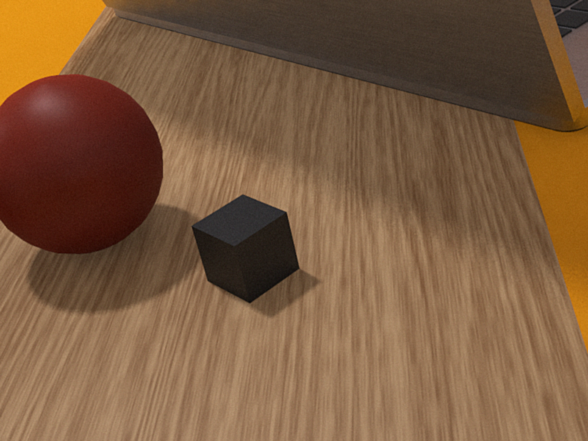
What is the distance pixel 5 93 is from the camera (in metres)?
0.519

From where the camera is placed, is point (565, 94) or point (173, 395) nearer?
point (173, 395)

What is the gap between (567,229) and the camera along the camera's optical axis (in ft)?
1.002

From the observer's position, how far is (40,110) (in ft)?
1.028

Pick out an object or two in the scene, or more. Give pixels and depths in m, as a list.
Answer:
- block [246, 247]: 0.296 m

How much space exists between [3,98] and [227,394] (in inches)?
12.10

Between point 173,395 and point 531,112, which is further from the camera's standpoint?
point 531,112

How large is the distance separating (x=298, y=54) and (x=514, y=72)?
14.3 cm

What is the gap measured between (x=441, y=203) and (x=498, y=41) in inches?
2.56

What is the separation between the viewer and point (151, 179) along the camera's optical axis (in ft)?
1.085

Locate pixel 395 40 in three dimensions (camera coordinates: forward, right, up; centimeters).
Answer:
(39.0, 4.3, 7.7)

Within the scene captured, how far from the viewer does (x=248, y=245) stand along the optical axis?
0.296m

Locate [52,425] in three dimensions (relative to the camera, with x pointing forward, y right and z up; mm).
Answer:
(271, -71, -61)

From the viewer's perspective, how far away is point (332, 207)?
1.134 ft

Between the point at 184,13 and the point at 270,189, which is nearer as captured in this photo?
the point at 270,189

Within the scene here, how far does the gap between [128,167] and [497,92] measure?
0.499ft

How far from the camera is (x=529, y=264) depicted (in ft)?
0.962

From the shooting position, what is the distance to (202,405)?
0.873 feet
